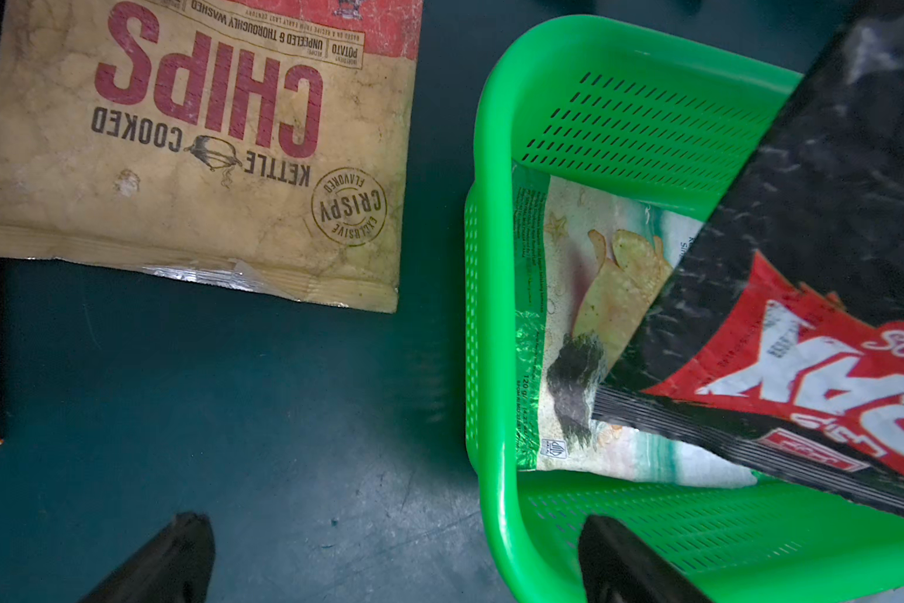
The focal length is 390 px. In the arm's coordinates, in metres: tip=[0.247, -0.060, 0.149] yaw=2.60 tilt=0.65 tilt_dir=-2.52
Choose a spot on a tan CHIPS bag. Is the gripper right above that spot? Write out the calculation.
Tan CHIPS bag: pixel (198, 120)
Where the gripper would land: (329, 440)
Offset right in the image ~ -0.074 m
Offset up in the image ~ 0.160 m
Image right, in the arm's axes = (cos(yaw), sin(yaw)) = (cos(2.60), sin(2.60)) = (-0.857, 0.516)
Image up, in the arm's axes = (-sin(yaw), cos(yaw)) = (-0.516, -0.857)
Move = offset right * image right + offset up * image up = -0.074 * (-0.857, 0.516) + 0.160 * (-0.516, -0.857) = (-0.019, -0.175) m
New position = tip + move = (0.247, -0.060) + (-0.019, -0.175) = (0.228, -0.235) m
Length of the move = sqrt((-0.019)**2 + (-0.175)**2) = 0.176 m
Lined up (within 0.02 m)? 0.176 >= 0.02, so no
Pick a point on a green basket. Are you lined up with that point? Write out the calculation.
Green basket: pixel (642, 113)
Where the gripper would land: (329, 440)
Offset right in the image ~ 0.160 m
Offset up in the image ~ 0.170 m
Image right, in the arm's axes = (cos(yaw), sin(yaw)) = (cos(2.60), sin(2.60)) = (-0.857, 0.516)
Image up, in the arm's axes = (-sin(yaw), cos(yaw)) = (-0.516, -0.857)
Move = offset right * image right + offset up * image up = 0.160 * (-0.857, 0.516) + 0.170 * (-0.516, -0.857) = (-0.225, -0.063) m
New position = tip + move = (0.247, -0.060) + (-0.225, -0.063) = (0.022, -0.123) m
Length of the move = sqrt((-0.225)**2 + (-0.063)**2) = 0.234 m
Lined up (within 0.02 m)? 0.234 >= 0.02, so no
